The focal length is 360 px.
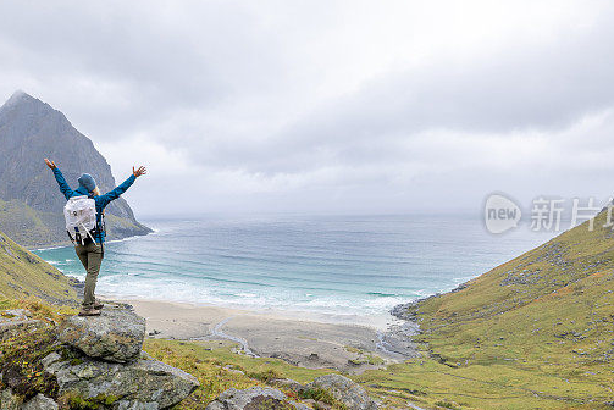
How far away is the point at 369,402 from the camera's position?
19.1 meters

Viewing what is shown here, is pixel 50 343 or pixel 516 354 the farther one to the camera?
pixel 516 354

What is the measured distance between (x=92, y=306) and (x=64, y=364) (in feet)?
6.95

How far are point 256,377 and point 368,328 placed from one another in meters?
65.6

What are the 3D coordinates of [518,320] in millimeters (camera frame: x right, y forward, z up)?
(41490, 77106, -23485)

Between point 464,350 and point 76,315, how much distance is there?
72.3 meters

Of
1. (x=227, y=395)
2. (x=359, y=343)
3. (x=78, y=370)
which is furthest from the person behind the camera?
(x=359, y=343)

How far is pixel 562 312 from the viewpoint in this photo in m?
75.2

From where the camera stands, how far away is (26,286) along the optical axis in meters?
70.9

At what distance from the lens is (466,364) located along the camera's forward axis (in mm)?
62154

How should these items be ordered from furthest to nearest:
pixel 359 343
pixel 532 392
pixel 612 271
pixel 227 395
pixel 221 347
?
pixel 612 271 > pixel 359 343 > pixel 221 347 > pixel 532 392 > pixel 227 395

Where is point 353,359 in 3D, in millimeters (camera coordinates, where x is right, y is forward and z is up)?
(6833, 58816, -25300)

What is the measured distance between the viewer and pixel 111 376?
8899 millimetres

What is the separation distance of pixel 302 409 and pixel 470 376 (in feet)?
171

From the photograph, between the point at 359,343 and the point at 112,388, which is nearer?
the point at 112,388

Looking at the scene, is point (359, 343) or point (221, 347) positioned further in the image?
point (359, 343)

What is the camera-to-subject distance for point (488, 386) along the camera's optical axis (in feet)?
166

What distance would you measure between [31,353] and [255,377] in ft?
45.3

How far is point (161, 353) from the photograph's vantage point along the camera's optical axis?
1928cm

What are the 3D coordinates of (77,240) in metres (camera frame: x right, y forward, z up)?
(-6.44, 9.15, -1.01)

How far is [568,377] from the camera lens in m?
52.2

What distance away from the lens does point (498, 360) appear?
62419 millimetres

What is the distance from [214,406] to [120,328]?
3.99 m
